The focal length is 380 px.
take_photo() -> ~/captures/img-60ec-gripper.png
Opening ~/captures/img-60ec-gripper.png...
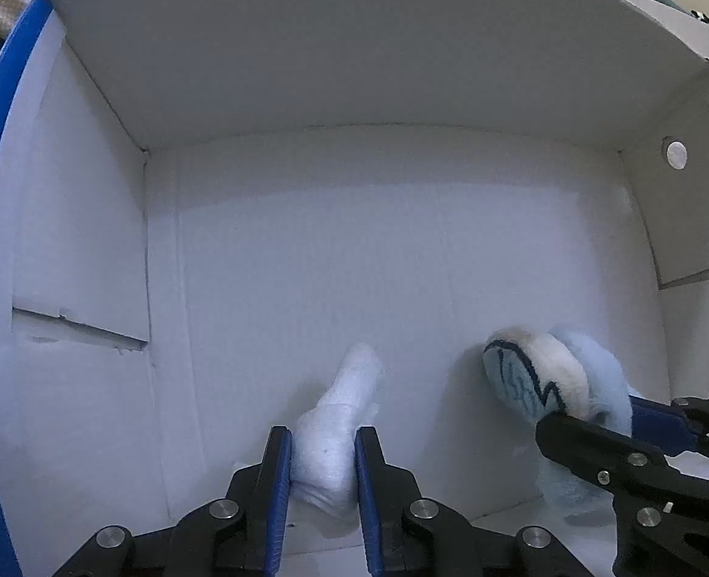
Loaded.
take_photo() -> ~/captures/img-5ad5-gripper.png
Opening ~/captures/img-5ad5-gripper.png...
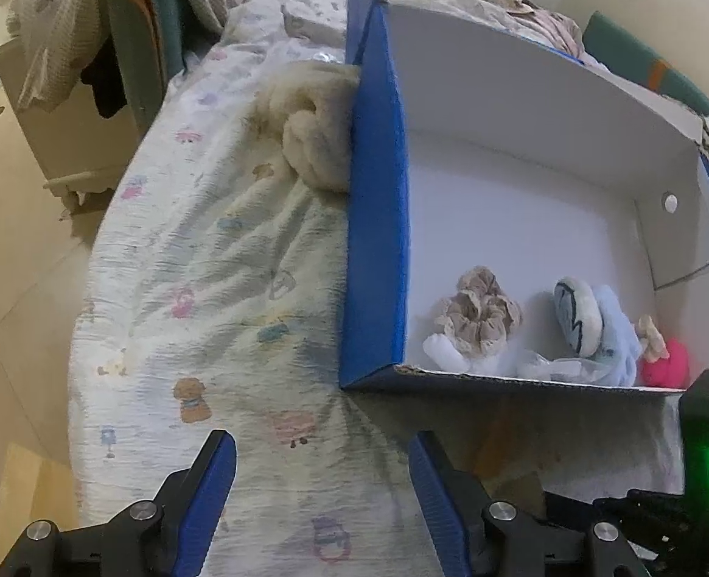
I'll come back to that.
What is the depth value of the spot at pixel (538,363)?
0.214 m
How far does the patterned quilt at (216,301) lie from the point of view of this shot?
0.235 m
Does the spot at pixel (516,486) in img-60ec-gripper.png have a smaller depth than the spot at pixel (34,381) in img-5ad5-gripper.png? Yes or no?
yes
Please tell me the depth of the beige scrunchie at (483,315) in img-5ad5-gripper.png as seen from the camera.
0.230 m
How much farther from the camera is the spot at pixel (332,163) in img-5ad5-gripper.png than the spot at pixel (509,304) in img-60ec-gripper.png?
0.094 m
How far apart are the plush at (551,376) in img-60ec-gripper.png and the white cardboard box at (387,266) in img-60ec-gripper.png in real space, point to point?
0.089 m
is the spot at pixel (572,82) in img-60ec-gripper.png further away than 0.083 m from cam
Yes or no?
yes
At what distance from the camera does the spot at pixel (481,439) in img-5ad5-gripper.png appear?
0.214 m
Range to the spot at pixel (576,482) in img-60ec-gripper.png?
0.113 m
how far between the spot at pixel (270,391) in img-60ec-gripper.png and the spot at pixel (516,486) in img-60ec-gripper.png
0.131 m
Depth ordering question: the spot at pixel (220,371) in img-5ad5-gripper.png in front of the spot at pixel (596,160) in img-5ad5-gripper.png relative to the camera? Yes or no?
yes
